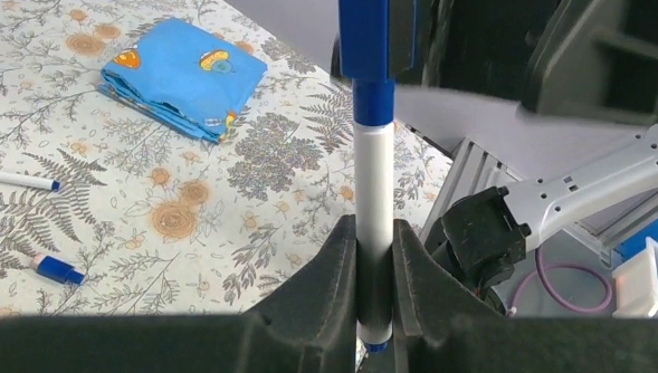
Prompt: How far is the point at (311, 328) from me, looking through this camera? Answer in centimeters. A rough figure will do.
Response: Around 7 cm.

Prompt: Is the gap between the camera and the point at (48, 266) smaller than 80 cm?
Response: yes

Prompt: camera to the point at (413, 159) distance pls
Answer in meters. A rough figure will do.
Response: I'd estimate 0.71 m.

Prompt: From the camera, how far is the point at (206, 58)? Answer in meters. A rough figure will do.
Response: I'd estimate 0.64 m.

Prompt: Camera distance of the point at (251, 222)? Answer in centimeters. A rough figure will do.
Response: Close to 54 cm.

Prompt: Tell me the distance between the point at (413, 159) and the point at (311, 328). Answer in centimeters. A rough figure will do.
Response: approx 66 cm

